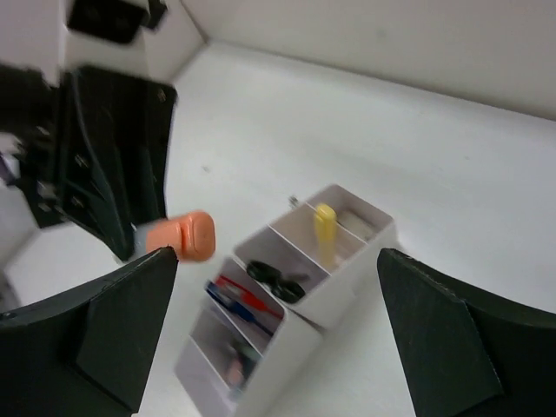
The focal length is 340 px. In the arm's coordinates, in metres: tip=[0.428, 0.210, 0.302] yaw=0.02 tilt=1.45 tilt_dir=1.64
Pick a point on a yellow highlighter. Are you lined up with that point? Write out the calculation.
Yellow highlighter: at (325, 216)
Where the gripper would land if lowered straight down: (381, 362)
Gap right in the picture ≈ -0.020 m
Gap up in the picture ≈ 0.122 m
Picture right, in the arm's axes = (cos(yaw), sin(yaw)) = (cos(0.02), sin(0.02)) = (1.000, 0.020)
Picture up, in the arm's axes = (-sin(yaw), cos(yaw)) = (-0.020, 1.000)
Move = gap right · picture right + gap up · picture up = -0.020 · (1.000, 0.020) + 0.122 · (-0.020, 1.000) = (-0.022, 0.122) m
New position = tip + move = (0.428, 0.210) + (-0.022, 0.122) = (0.406, 0.332) m
Length of the move = √((-0.022)² + 0.122²) = 0.124 m
Lined up (within 0.02 m)? 0.124 ≥ 0.02, so no
